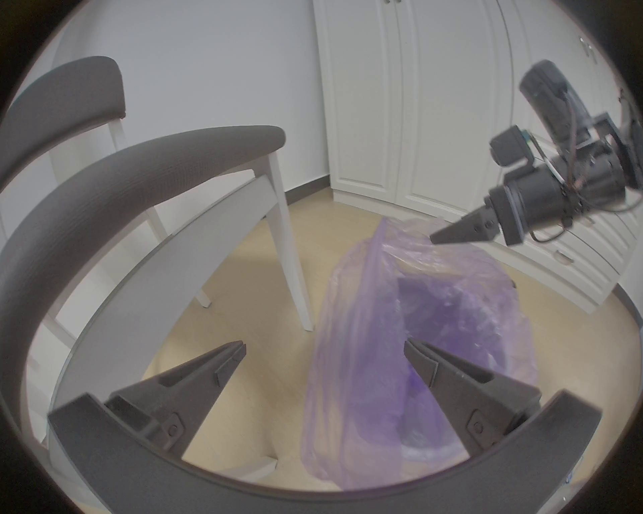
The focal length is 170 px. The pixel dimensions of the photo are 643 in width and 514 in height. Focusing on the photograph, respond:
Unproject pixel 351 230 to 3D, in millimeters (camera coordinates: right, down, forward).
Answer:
(142, -126, 789)

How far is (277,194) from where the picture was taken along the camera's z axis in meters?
0.212

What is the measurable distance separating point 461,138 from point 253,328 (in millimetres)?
937

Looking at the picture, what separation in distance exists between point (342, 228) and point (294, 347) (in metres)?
0.570

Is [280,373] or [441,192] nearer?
[280,373]

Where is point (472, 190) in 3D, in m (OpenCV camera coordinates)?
(0.579, -0.256, 0.502)

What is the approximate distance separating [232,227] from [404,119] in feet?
2.515

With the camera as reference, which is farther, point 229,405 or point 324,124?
point 324,124

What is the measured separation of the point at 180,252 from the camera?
3.65 inches

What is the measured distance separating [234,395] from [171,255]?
0.413 meters

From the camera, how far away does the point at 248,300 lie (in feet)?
1.752

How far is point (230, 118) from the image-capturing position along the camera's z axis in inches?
23.19

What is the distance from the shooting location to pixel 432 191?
2.036 ft

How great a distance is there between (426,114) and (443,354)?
2.556 feet

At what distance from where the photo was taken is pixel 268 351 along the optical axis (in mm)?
402

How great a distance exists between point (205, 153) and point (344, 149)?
34.89 inches

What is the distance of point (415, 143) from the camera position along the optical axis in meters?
0.557

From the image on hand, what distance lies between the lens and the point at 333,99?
2.126 ft

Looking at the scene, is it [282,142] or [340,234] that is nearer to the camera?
[282,142]

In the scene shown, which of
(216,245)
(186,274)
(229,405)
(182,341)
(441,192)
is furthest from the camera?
(441,192)

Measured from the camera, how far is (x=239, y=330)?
0.448 metres

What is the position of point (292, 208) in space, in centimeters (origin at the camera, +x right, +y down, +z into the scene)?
(-16.8, -29.8, 102.5)

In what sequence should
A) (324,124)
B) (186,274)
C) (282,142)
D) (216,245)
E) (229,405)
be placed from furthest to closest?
(324,124)
(229,405)
(282,142)
(216,245)
(186,274)
